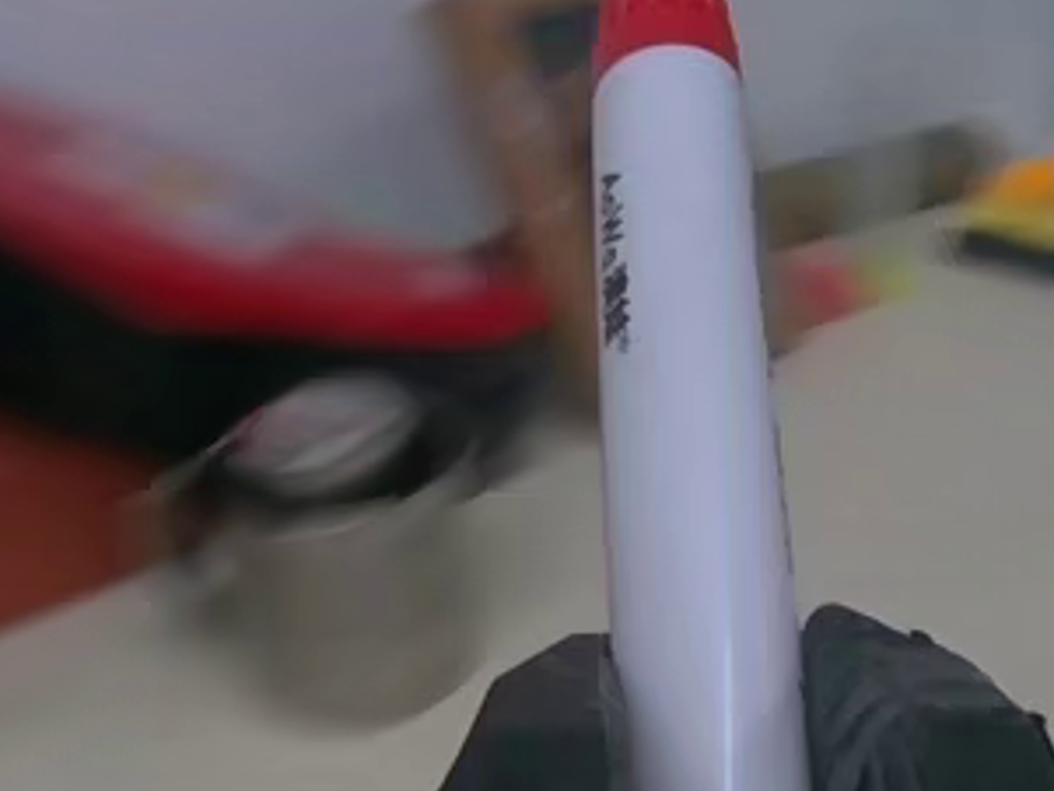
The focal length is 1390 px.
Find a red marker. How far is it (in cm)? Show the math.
Position in the image: (691, 582)
Opposite edges: (612, 589), (793, 579)
Span in the image = √((793 − 612)² + (589 − 579)²) = 181 px
Actual span ≈ 1.3 cm
Depth = focal length × actual span / span in the image = 1390 × 1.3 / 181 = 10.0 cm
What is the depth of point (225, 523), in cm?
37.4
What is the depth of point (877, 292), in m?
0.639
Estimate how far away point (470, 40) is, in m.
0.492
